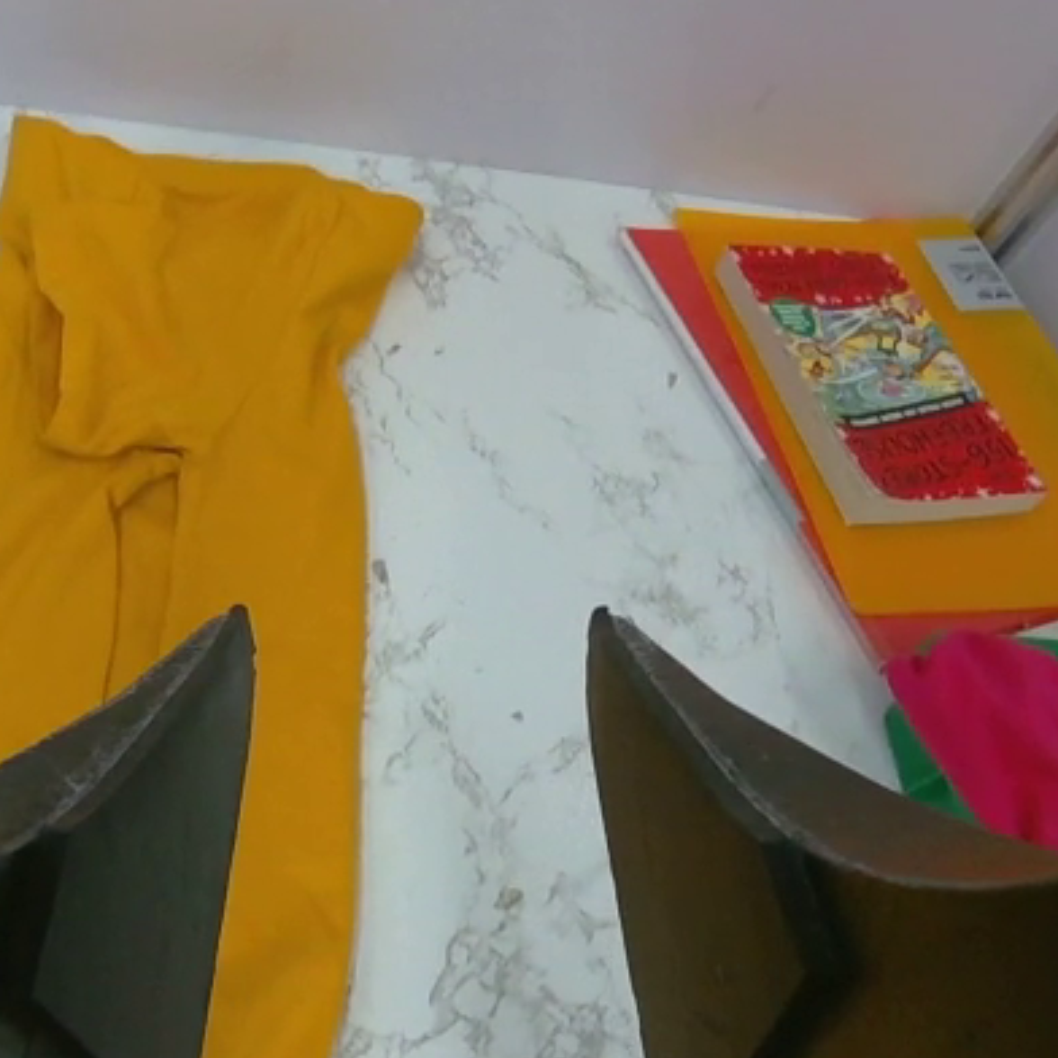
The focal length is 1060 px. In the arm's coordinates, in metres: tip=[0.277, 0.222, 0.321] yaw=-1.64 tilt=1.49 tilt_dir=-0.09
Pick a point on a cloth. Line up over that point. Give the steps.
Cloth: at (144, 468)
Where the gripper would land: (280, 1014)
Gap right in the picture ≈ -0.081 m
Gap up in the picture ≈ 0.233 m
Picture right, in the arm's axes = (cos(yaw), sin(yaw)) = (cos(-1.64), sin(-1.64)) = (-0.069, -0.998)
Picture up, in the arm's axes = (-sin(yaw), cos(yaw)) = (0.998, -0.069)
Move = gap right × picture right + gap up × picture up = -0.081 × (-0.069, -0.998) + 0.233 × (0.998, -0.069) = (0.238, 0.065) m
Target = tip + move = (0.277, 0.222) + (0.238, 0.065) = (0.515, 0.287) m
Distance to move = √(0.238² + 0.065²) = 0.247 m
Lined up to begin with (within 0.02 m)? 0.247 ≥ 0.02, so no
